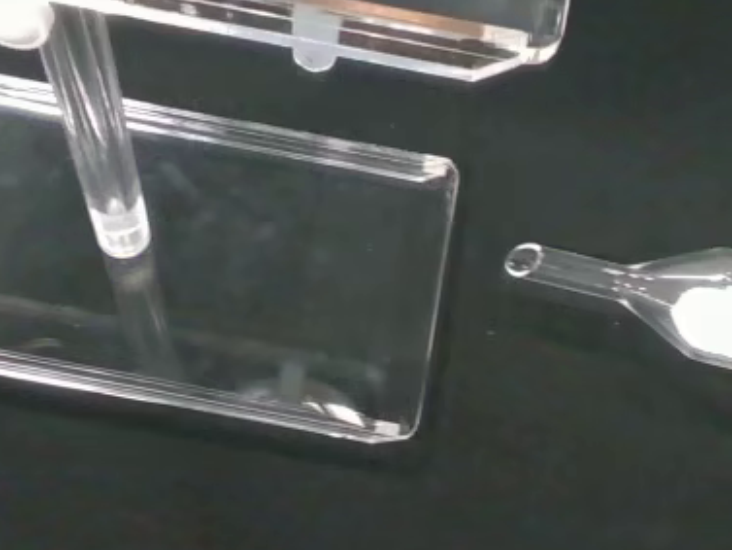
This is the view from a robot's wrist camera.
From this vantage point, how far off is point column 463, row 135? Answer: 15.5 inches
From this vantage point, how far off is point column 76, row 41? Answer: 10.5 inches
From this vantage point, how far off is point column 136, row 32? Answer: 15.7 inches
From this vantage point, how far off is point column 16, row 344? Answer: 13.8 inches
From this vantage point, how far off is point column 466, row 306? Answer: 14.5 inches
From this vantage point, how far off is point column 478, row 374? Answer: 14.1 inches
